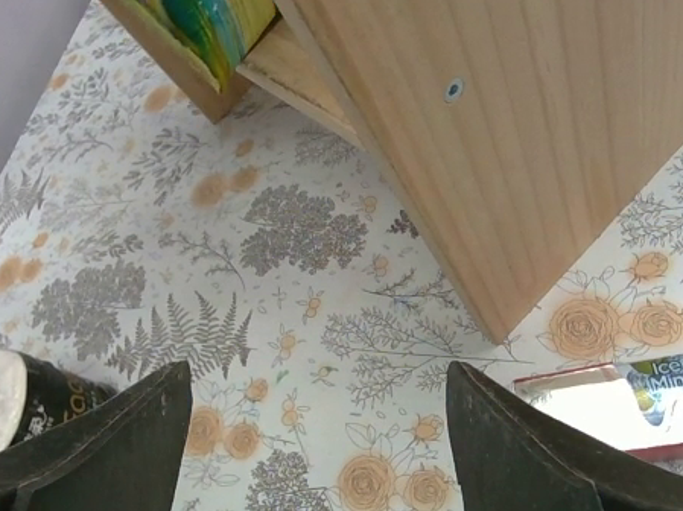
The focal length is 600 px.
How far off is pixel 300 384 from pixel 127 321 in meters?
0.20

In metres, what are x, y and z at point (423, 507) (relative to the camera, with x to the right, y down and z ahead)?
(0.051, 0.157, 0.362)

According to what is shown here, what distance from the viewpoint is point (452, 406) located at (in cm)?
13.9

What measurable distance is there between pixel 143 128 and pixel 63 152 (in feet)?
0.43

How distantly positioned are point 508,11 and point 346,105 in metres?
0.07

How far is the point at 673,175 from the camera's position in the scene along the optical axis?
39.8 cm

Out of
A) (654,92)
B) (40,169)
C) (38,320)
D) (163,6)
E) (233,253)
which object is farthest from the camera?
(40,169)

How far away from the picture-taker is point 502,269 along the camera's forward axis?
33.1 centimetres

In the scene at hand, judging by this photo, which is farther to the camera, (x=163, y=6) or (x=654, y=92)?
(x=654, y=92)

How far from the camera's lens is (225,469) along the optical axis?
0.43 meters

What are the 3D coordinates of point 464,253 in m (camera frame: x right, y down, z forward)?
(0.060, -0.001, 0.296)

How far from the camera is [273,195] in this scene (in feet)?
1.78

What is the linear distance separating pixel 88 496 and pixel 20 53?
0.92 metres

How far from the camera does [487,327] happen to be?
36.6 cm

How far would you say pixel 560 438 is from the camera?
0.09 m

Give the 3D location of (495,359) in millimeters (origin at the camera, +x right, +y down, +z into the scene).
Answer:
(100, 68, 389)

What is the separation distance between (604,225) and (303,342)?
0.23 meters

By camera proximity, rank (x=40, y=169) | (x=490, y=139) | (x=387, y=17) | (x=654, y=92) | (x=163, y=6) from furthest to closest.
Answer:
(x=40, y=169), (x=654, y=92), (x=163, y=6), (x=490, y=139), (x=387, y=17)

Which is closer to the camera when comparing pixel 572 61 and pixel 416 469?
pixel 572 61

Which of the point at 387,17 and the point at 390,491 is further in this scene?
the point at 390,491

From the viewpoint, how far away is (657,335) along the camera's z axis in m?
0.35

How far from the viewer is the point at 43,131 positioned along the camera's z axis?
782 mm
